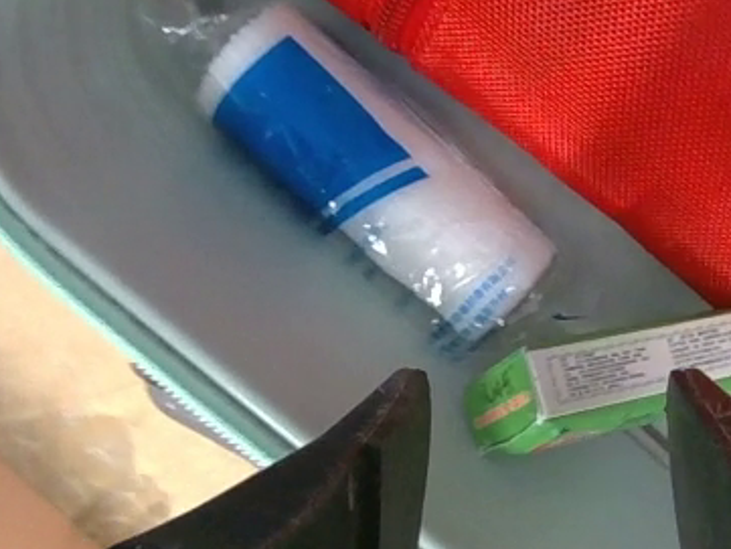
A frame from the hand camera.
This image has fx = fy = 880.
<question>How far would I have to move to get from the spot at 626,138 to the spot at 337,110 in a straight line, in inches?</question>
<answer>2.3</answer>
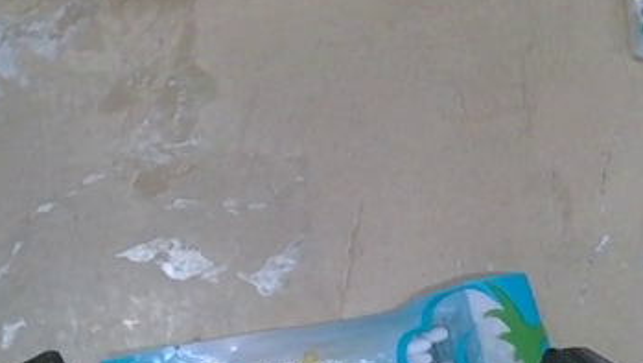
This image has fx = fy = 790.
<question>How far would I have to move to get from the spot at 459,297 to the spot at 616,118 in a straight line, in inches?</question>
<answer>4.1</answer>
